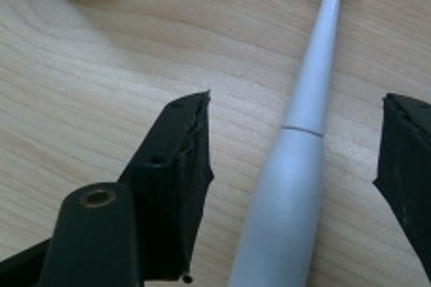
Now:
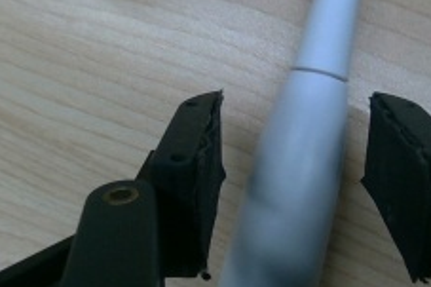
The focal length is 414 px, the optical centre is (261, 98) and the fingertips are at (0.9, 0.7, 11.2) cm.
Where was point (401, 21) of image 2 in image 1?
[365, 92]
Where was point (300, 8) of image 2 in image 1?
[289, 82]
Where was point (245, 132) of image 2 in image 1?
[247, 177]
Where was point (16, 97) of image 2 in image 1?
[67, 150]
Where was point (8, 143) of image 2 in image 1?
[60, 186]
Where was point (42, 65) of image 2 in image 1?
[89, 125]
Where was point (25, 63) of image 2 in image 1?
[76, 123]
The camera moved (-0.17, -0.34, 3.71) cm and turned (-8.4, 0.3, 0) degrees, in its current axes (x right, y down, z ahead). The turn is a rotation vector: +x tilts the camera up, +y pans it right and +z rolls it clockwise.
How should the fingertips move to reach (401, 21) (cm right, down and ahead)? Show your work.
Same point in image 1: (365, 92)
Lens distortion: small
With the camera's turn undone = (365, 92) rotated by (8.4, -0.3, 0) degrees = (364, 31)
Shift in x = 364 − 401 = -37 px
Pixels from centre = 364 − 261 = 103 px
Depth = (focal length × move right − pixels from centre × move ahead) ÷ shift = (414 × (-0.17) − 103 × 3.71) ÷ (-37) = (-70.38 − 382.13) ÷ (-37) = -452.51 ÷ (-37) = 12.2 cm
Right of the camera = (x − centre x) × depth ÷ focal length = (401 − 261) × 12.2 ÷ 414 = 4.1 cm
Down from the camera = (y − centre y) × depth ÷ focal length = (21 − 98) × 12.2 ÷ 414 = -2.3 cm
Offset = (right, down, depth) − fingertips = (4.1, -2.3, 12.2) − (0.9, 0.7, 11.2) = (3.2, -3.0, 1.0) cm
Between the fingers? no
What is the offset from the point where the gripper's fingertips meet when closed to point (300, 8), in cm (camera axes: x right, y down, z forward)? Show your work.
Same point in image 1: (289, 82)
Lens distortion: small
With the camera's turn undone = (289, 82) rotated by (8.4, -0.3, 0) degrees = (287, 20)
Shift in x = 287 − 300 = -13 px
Pixels from centre = 287 − 261 = 26 px
Depth = (focal length × move right − pixels from centre × move ahead) ÷ shift = (414 × (-0.17) − 26 × 3.71) ÷ (-13) = (-70.38 − 96.46) ÷ (-13) = -166.84 ÷ (-13) = 12.8 cm
Right of the camera = (x − centre x) × depth ÷ focal length = (300 − 261) × 12.8 ÷ 414 = 1.2 cm
Down from the camera = (y − centre y) × depth ÷ focal length = (8 − 98) × 12.8 ÷ 414 = -2.8 cm
Offset = (right, down, depth) − fingertips = (1.2, -2.8, 12.8) − (0.9, 0.7, 11.2) = (0.3, -3.5, 1.6) cm
Between the fingers? no
